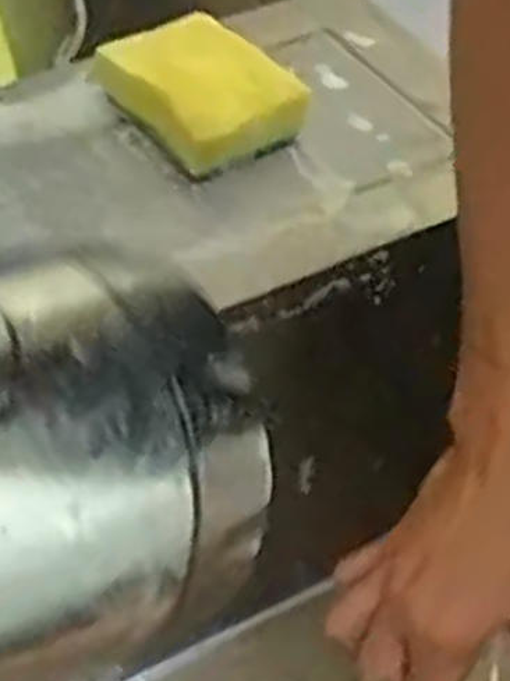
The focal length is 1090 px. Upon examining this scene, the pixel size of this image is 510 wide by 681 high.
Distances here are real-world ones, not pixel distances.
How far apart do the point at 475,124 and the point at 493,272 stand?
0.067m

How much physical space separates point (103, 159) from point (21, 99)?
0.070 m

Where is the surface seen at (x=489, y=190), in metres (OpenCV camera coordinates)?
(0.105, -0.066, 0.496)

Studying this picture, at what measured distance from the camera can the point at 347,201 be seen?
1.843ft

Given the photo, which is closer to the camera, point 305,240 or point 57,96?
point 305,240

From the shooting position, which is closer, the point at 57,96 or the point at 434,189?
the point at 434,189

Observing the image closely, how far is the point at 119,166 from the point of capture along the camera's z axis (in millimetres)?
579

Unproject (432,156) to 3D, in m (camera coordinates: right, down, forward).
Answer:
(0.093, -0.095, 0.581)

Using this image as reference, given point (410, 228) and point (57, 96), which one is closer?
point (410, 228)

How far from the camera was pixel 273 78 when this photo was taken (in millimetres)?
582

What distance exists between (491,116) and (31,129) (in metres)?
0.253

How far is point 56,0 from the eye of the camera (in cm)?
91.9

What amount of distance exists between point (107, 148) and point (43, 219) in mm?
65

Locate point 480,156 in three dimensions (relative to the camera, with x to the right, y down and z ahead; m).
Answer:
(0.100, -0.082, 0.498)

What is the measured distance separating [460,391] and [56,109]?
0.279m

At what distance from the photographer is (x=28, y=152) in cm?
58.8

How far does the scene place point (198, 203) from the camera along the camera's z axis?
1.841 ft

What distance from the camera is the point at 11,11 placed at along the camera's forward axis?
2.875 ft

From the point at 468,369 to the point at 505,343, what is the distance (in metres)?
0.021

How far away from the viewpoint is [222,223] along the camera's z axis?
0.552 m

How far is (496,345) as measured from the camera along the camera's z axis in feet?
1.594
